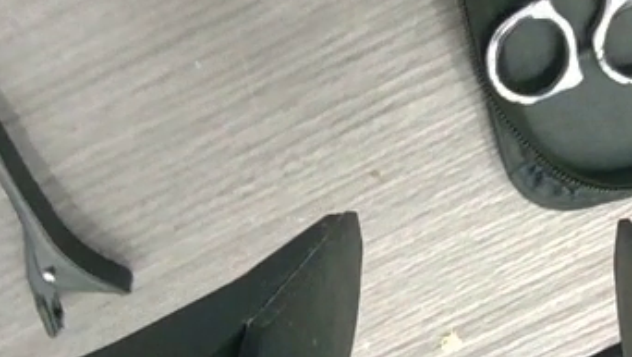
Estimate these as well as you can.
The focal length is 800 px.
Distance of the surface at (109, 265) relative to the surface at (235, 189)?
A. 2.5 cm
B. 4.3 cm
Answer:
B
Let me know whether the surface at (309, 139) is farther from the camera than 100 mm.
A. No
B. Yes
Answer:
B
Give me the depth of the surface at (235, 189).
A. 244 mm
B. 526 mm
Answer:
A
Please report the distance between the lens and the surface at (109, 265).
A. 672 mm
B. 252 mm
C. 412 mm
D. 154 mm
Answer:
B
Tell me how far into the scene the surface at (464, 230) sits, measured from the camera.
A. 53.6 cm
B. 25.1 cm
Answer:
B
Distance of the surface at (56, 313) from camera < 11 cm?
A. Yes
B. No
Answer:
B
